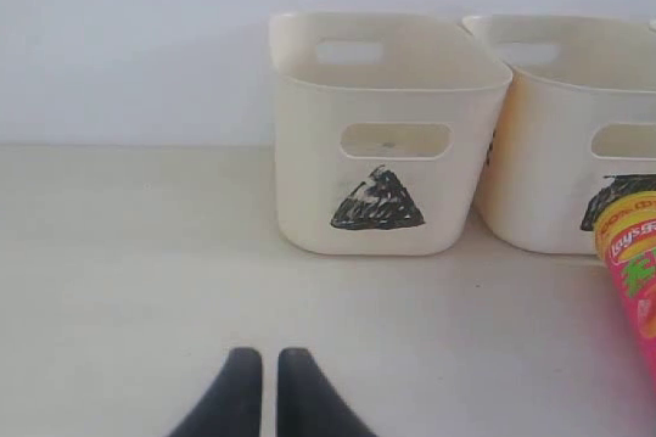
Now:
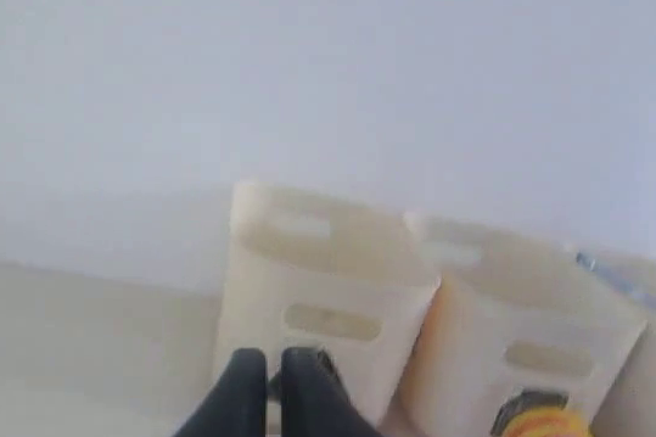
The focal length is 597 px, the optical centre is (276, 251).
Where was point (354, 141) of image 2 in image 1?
out of view
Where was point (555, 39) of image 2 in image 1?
out of view
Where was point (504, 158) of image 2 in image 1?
out of view
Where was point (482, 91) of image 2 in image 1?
out of view
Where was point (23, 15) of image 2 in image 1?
out of view
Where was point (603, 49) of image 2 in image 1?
out of view
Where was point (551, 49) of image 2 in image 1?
out of view
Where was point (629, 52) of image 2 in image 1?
out of view
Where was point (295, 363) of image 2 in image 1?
on the gripper
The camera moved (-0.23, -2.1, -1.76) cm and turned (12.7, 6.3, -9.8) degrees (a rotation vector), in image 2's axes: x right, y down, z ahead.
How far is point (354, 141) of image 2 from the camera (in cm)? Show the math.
Match in image 1: out of view, so can't triangulate
Depth ≈ 52.8 cm
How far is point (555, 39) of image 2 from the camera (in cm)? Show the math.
Match in image 1: out of view, so can't triangulate
Depth ≈ 49.4 cm
